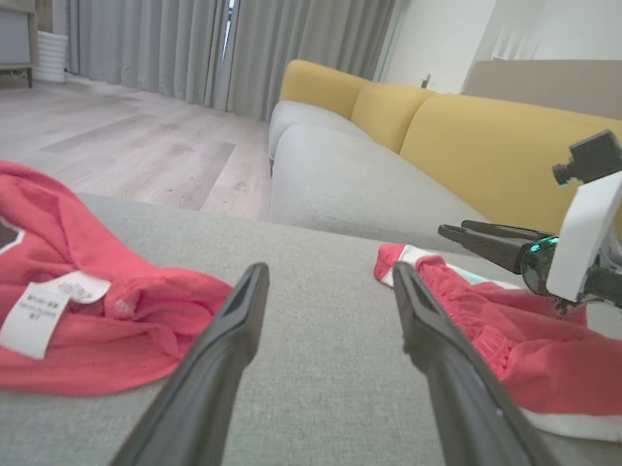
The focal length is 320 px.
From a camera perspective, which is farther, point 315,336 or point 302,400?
point 315,336

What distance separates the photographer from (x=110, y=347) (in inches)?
6.84

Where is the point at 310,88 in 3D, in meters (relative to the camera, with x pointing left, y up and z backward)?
(0.003, 1.161, -2.595)

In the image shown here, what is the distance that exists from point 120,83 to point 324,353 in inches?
149.95

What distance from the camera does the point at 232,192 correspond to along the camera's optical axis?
1.472 meters

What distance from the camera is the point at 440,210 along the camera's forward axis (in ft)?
2.452

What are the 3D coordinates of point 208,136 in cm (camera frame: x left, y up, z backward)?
(70.3, 66.6, -226.7)

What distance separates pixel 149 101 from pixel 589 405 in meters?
3.348

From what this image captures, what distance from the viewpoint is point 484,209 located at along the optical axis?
36.89 inches

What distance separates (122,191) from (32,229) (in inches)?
45.55

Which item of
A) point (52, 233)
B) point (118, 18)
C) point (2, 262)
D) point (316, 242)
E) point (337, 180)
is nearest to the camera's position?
point (2, 262)

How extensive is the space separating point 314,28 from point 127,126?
213.3cm

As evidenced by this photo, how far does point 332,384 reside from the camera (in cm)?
20.1

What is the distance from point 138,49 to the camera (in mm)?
3086

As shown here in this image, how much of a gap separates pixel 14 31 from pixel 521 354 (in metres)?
2.929

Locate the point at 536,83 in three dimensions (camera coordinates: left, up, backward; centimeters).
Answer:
(-92.1, 61.6, -124.6)

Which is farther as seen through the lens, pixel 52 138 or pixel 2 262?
pixel 52 138

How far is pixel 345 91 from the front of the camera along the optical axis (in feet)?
8.510

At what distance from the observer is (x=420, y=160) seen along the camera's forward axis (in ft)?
4.622

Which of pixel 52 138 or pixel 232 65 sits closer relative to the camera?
pixel 52 138

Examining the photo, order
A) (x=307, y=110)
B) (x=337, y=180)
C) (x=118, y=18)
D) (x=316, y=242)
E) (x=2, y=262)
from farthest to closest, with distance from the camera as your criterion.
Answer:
(x=118, y=18)
(x=307, y=110)
(x=337, y=180)
(x=316, y=242)
(x=2, y=262)

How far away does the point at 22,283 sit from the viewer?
0.568 ft

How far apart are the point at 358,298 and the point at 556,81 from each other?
1.393 meters
